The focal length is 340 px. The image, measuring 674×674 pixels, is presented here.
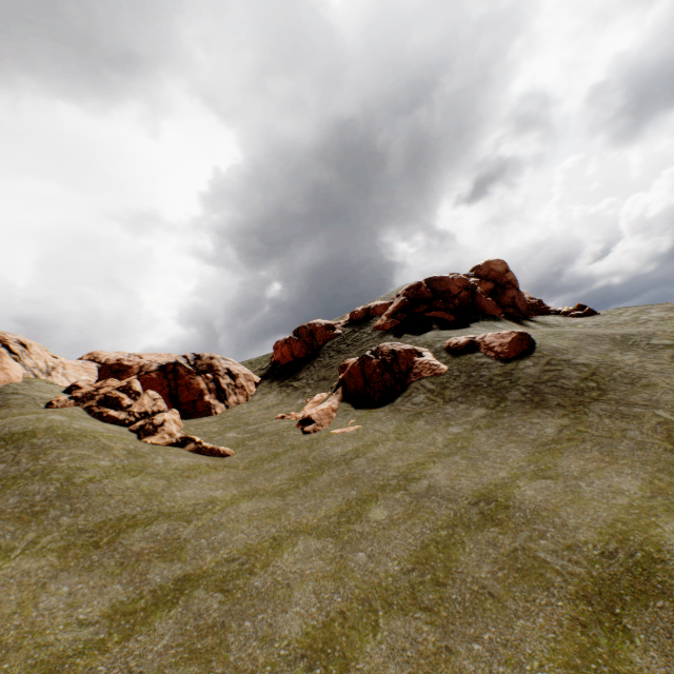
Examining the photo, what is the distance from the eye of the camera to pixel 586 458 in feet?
36.9

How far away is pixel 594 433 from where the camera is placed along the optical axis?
12.4 meters

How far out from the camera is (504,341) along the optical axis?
1991cm

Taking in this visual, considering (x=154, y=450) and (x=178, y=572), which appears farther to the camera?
(x=154, y=450)

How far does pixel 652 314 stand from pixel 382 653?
3802cm

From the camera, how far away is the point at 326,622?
680cm

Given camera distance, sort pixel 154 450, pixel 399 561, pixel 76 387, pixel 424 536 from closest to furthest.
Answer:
pixel 399 561
pixel 424 536
pixel 154 450
pixel 76 387

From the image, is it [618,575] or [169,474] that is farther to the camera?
[169,474]

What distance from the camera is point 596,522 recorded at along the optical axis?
7945mm

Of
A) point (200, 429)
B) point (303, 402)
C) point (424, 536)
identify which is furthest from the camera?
point (303, 402)

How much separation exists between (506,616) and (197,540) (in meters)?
7.80

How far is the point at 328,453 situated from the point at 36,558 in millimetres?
9844

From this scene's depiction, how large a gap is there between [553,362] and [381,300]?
20.7 meters

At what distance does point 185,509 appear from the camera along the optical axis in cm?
1099

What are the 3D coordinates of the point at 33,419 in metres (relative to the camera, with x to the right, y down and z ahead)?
(-13.90, 3.78, 15.42)

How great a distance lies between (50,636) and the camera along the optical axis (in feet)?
22.0

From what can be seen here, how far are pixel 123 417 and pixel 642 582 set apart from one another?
2126 cm

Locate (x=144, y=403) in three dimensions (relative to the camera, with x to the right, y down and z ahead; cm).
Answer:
(-1140, 397, 1998)

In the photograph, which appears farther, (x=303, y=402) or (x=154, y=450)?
(x=303, y=402)

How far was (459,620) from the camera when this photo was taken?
6.55 metres

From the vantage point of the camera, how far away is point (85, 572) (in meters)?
8.32

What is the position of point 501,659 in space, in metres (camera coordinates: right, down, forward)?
(2.83, 5.54, 5.78)

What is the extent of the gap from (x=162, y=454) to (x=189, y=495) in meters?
4.01
